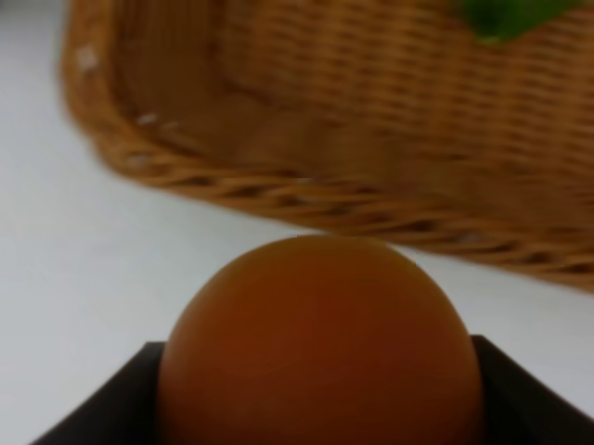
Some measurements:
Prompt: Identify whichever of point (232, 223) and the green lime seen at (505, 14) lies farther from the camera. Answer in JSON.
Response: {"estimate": "point (232, 223)"}

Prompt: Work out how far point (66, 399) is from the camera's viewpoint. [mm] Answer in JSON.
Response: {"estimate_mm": 243}

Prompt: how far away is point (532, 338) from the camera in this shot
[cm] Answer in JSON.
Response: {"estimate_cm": 25.6}

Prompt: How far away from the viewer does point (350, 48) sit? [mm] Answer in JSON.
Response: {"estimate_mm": 226}

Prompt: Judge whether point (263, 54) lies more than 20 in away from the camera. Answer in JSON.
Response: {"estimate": false}

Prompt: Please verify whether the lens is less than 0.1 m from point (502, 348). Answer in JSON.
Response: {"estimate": false}

